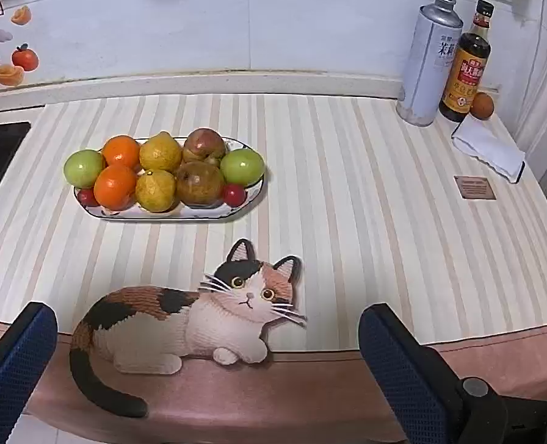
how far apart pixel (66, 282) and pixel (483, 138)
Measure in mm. Roughly 753 mm.
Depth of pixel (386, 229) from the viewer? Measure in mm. I'd estimate 528 mm.
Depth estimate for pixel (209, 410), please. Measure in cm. 37.1 cm, roughly.
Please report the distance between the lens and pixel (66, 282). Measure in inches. Somewhere near 17.5 in.
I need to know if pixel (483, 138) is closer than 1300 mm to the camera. yes
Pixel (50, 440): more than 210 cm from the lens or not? no
